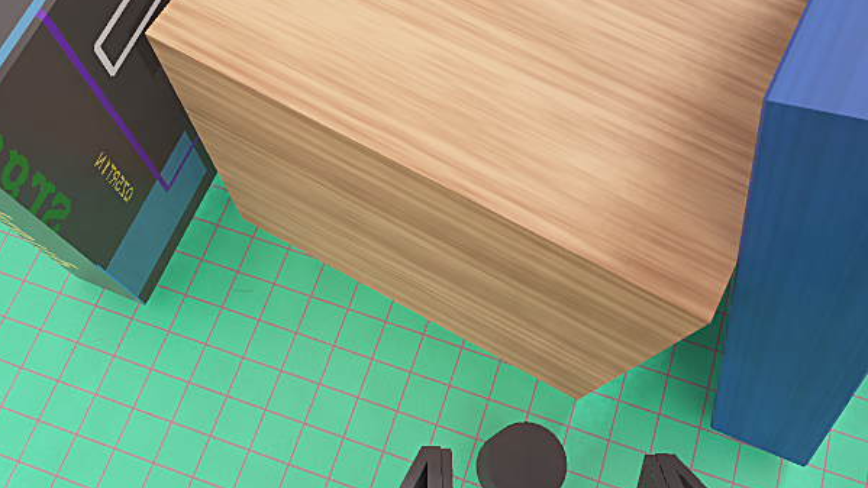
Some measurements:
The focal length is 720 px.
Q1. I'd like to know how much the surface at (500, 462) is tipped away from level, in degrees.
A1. 0

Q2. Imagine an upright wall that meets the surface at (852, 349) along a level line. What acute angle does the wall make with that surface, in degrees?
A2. 0

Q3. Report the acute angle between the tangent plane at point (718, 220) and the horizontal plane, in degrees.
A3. 0

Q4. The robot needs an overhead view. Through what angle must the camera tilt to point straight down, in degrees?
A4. 21

